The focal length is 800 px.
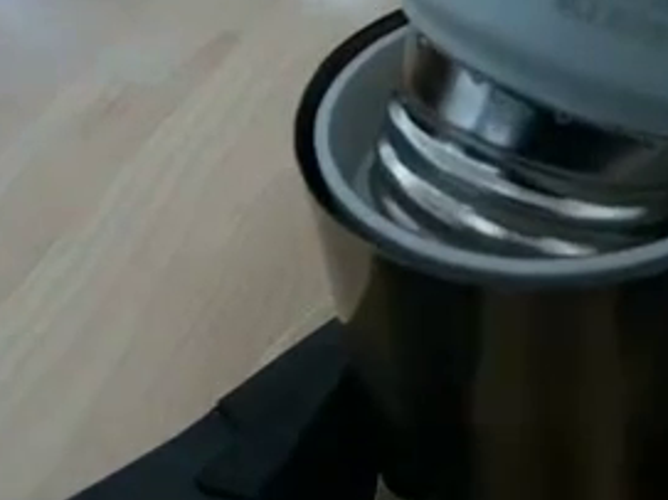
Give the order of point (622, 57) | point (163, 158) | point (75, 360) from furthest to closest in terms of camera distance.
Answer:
1. point (163, 158)
2. point (75, 360)
3. point (622, 57)

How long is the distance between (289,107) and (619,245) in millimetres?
166

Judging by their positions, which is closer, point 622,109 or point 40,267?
point 622,109

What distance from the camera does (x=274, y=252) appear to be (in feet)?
0.602

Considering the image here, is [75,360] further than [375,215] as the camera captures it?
Yes

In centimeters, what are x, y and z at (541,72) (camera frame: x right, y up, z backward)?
(1.6, 1.3, -5.8)

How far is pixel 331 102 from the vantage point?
0.249ft

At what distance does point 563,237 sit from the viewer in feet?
0.208

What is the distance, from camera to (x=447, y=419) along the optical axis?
2.93 inches

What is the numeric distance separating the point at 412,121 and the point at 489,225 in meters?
0.011

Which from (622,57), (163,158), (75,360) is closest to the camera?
(622,57)

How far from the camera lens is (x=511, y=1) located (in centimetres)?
5.6

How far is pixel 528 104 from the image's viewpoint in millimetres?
60

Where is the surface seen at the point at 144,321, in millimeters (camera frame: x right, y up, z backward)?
(-39, -15, -179)

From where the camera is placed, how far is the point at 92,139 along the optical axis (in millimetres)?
231

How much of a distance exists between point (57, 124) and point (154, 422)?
4.49 inches

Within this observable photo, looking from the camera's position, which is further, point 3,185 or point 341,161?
point 3,185

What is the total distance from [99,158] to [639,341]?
185 mm

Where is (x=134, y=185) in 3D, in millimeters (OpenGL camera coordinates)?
(-49, 17, -213)

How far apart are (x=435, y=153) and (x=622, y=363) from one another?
2.4 cm

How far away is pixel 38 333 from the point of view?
184mm

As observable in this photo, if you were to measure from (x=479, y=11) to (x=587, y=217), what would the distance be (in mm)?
19

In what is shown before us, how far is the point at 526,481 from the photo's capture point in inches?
3.03
